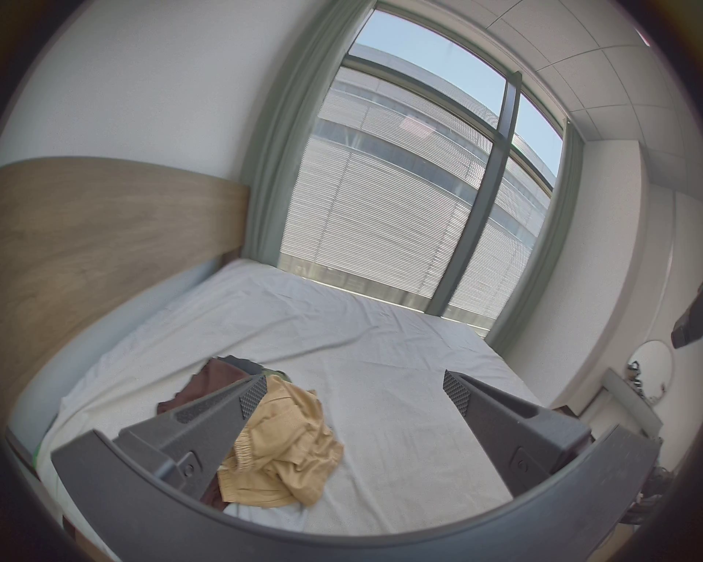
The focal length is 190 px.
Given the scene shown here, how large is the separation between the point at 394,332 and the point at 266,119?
1484mm

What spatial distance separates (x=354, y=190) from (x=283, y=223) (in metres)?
0.540

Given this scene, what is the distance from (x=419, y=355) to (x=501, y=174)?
1.543 metres

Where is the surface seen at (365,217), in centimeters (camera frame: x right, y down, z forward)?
(11.0, -46.2, 133.1)

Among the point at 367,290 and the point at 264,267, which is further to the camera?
the point at 367,290

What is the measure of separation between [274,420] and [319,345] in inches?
17.31

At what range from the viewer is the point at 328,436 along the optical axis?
36.5cm

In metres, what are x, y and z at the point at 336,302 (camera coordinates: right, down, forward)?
(-0.085, 0.120, 1.108)

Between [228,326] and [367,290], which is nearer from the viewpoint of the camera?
[228,326]

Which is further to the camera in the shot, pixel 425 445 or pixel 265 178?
pixel 265 178

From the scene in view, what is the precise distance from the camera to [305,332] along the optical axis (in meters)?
0.742

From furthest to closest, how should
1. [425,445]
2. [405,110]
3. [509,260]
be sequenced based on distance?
1. [509,260]
2. [405,110]
3. [425,445]

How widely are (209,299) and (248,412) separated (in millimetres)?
792

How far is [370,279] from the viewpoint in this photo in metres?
1.479

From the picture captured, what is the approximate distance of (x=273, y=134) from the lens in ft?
2.993

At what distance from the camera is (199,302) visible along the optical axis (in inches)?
24.47

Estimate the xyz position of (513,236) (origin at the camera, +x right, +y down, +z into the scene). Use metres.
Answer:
(1.493, -0.419, 1.386)

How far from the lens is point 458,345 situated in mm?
1110

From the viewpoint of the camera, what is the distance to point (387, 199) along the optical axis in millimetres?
1306

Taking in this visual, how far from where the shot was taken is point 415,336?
1.040 metres

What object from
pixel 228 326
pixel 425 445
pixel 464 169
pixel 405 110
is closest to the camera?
pixel 425 445

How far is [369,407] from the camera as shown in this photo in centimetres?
50.7

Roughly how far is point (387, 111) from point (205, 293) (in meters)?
1.635
